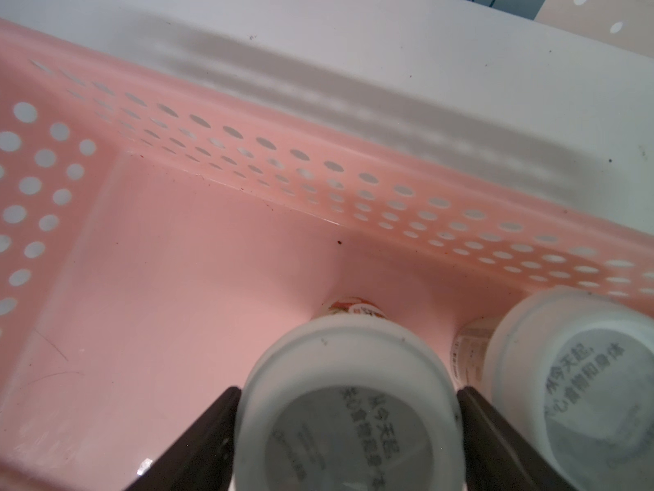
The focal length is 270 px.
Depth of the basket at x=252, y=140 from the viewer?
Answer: Looking through the camera, the basket at x=252, y=140 is about 12.0 cm away.
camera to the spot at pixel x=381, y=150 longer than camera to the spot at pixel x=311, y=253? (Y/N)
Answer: N
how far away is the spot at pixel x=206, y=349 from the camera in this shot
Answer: The spot at pixel x=206, y=349 appears at a camera distance of 16.8 cm.
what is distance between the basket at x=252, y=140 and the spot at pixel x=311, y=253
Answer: The basket at x=252, y=140 and the spot at pixel x=311, y=253 are 7.4 cm apart.
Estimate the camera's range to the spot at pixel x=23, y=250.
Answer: The distance between the lens and the spot at pixel x=23, y=250 is 15.0 cm.
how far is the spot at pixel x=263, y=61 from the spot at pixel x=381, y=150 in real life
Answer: The distance from the spot at pixel x=381, y=150 to the spot at pixel x=263, y=61 is 15.2 cm.
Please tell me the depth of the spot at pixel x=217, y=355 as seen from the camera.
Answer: From where the picture was taken, the spot at pixel x=217, y=355 is about 16.7 cm away.
